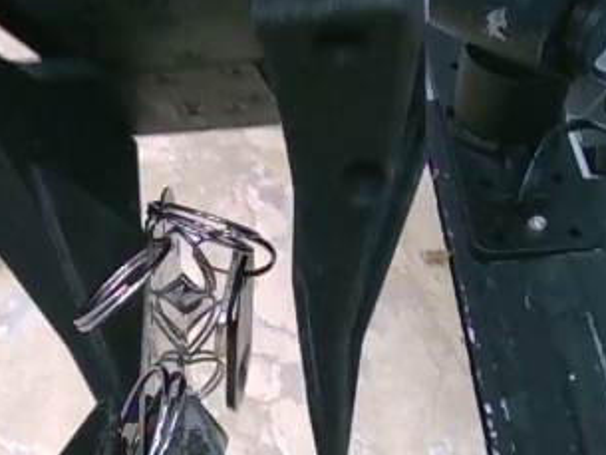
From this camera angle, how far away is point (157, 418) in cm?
12.9

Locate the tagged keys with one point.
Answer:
(193, 308)

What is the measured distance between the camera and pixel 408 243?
0.499 m

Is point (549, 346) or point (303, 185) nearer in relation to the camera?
point (303, 185)

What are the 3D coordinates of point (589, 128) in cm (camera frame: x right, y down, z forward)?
(16.8, -5.8, 53.8)

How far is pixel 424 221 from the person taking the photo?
50.9 centimetres

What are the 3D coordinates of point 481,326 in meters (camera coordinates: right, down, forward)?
(0.092, 0.053, 0.461)

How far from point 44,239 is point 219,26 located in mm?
50

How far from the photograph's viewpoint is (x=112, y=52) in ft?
0.503

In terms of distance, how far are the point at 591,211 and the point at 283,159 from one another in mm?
180

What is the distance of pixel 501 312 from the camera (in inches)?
18.32

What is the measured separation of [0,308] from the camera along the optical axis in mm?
466

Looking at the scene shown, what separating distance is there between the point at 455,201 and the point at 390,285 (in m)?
0.069

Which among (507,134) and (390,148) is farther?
(507,134)

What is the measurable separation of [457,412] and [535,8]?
0.197 metres

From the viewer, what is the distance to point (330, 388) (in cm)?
16.9

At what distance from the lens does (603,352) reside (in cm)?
44.6

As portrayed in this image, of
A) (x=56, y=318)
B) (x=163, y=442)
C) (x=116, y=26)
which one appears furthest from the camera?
(x=56, y=318)
